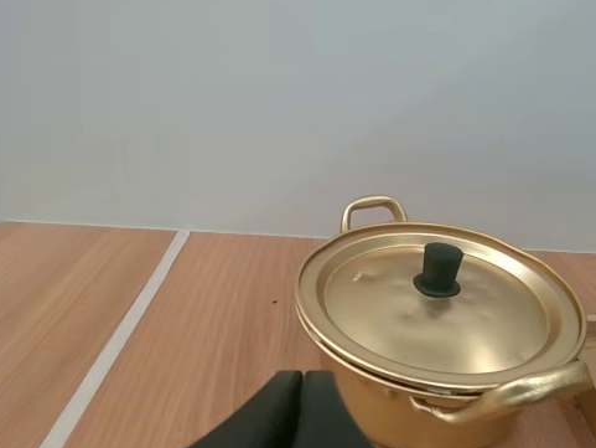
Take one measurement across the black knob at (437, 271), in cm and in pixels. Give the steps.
Actual size ≈ 3.2 cm
Edge pixels: (435, 297), (440, 243)
Size in the image = √((440 - 435)² + (297 - 243)²) = 54 px
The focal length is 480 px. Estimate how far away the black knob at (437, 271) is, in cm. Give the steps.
Distance = focal length × actual size / size in the image = 480 × 3.2 / 54 = 28.4 cm
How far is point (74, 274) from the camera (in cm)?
40.9
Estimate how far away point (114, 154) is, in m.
0.448
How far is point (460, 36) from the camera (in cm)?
39.6
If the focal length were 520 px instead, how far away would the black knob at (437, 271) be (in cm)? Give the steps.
Distance = focal length × actual size / size in the image = 520 × 3.2 / 54 = 30.8 cm
